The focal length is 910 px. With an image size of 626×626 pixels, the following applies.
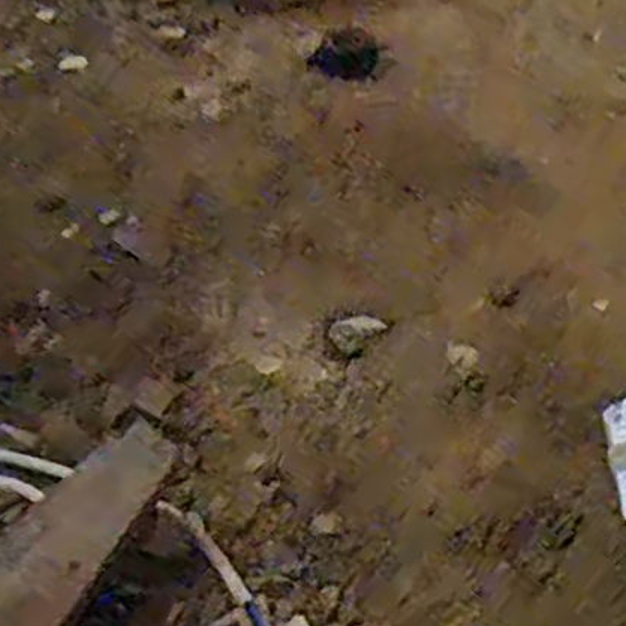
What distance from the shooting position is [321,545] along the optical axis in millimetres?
653

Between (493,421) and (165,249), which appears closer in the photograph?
(493,421)

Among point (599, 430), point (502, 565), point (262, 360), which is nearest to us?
point (502, 565)

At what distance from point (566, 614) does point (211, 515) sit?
0.860ft

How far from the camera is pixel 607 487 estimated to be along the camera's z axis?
0.657 meters

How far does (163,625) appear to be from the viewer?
61.2 cm

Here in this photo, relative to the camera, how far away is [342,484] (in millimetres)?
700

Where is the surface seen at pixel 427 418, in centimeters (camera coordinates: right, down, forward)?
(9.5, 8.8, 74.3)

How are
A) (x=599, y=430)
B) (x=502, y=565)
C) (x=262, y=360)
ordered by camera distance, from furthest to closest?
(x=262, y=360), (x=599, y=430), (x=502, y=565)

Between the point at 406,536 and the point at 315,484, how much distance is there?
8.3 cm

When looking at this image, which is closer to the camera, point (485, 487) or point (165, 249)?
point (485, 487)

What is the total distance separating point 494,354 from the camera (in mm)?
776

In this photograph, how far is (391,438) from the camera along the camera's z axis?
0.732 metres

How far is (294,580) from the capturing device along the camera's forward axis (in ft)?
2.067

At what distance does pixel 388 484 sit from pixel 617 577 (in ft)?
0.606

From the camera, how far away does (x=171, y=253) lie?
2.762 feet

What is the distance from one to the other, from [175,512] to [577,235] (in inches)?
17.49

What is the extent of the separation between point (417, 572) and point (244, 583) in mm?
120

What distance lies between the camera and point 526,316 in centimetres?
79.8

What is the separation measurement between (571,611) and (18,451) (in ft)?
1.502

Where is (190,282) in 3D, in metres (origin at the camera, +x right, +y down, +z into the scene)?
(-0.110, -0.027, 0.858)

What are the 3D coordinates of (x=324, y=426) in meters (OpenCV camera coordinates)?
(0.010, 0.092, 0.742)

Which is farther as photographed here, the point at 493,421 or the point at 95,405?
the point at 95,405
